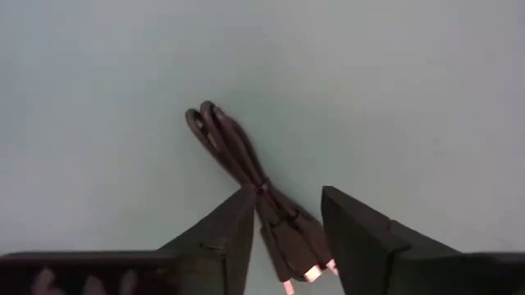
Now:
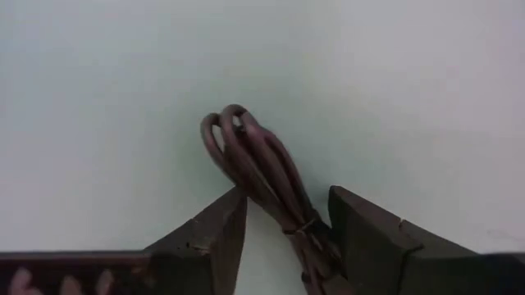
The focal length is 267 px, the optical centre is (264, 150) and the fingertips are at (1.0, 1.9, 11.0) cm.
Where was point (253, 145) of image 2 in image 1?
[220, 125]
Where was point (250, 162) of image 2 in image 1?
[221, 140]
